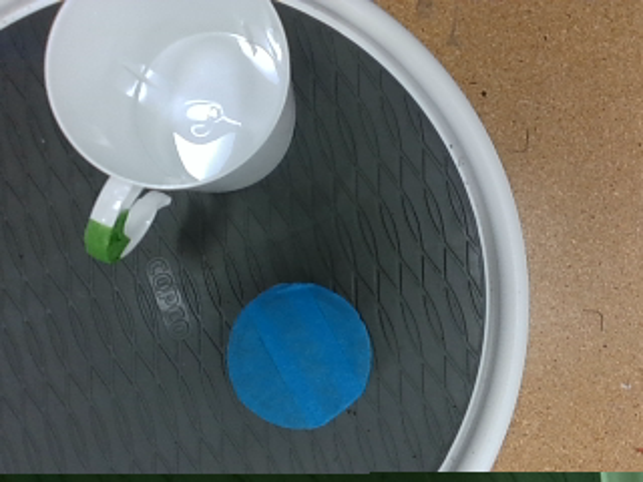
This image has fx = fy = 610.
**Quick one: the spot at (131, 165) nearer the lens than the spot at (418, 446)? Answer yes or no.**
Yes

**what depth is the spot at (485, 326) at
Reply in plain English.**
Approximately 26 cm.

**Which has the larger depth value, the spot at (499, 79) or the spot at (181, 27)? Reply in plain English.**
The spot at (499, 79) is the more distant one.

